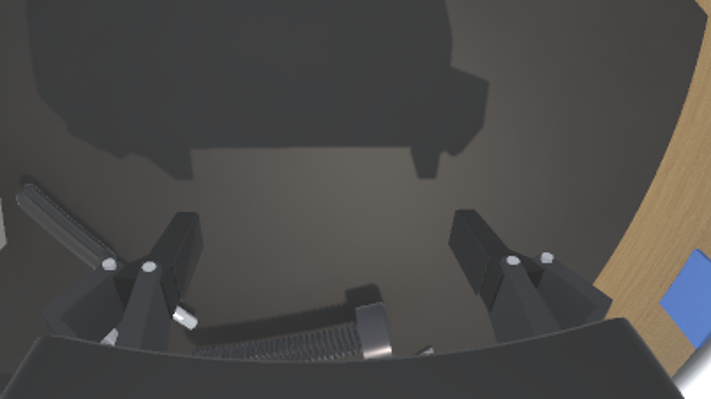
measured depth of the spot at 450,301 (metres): 0.240
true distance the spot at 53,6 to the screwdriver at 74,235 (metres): 0.125
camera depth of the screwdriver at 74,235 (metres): 0.169
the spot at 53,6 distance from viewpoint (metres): 0.120
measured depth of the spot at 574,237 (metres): 0.231
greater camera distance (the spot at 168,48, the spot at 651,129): spot at 651,129
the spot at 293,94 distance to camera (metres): 0.162
